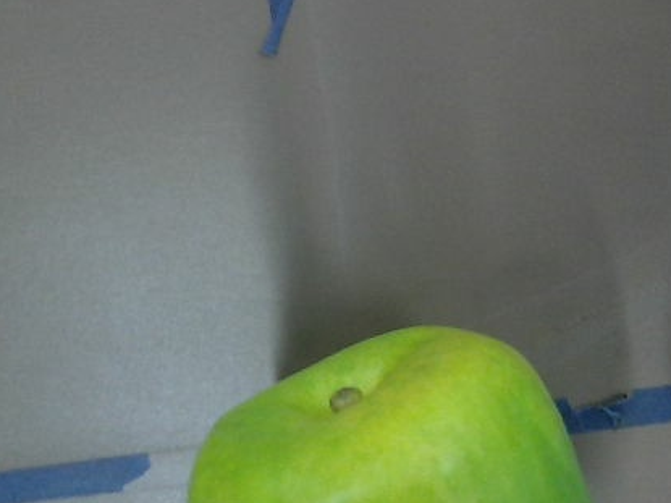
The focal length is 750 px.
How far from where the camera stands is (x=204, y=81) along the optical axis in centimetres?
18.2

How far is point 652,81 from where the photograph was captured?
173mm

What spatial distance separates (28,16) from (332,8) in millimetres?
72

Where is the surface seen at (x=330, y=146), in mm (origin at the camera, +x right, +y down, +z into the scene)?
(-1, -25, 182)

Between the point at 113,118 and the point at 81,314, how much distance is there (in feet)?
0.164

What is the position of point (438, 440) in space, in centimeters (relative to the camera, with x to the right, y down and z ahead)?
(1.8, 3.3, 12.8)

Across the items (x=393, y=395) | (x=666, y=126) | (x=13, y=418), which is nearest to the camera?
(x=393, y=395)

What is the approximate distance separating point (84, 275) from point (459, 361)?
0.101 meters

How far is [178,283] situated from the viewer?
7.48 inches

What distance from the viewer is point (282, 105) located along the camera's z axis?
0.594 feet

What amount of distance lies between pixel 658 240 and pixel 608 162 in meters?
0.023

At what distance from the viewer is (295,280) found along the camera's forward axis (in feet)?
0.615

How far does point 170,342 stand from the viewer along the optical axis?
0.193 metres

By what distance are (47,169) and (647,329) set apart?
153 millimetres

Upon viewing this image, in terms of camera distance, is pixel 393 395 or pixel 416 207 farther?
pixel 416 207

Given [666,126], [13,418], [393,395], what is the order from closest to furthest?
[393,395], [666,126], [13,418]

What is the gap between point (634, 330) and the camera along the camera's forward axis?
18.3 centimetres

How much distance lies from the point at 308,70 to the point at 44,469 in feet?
0.411

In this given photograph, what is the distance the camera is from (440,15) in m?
0.175

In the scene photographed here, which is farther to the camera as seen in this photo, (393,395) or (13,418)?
(13,418)

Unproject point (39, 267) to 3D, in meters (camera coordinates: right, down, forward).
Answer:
(-0.075, 0.004, 0.192)

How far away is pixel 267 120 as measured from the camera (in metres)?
0.182
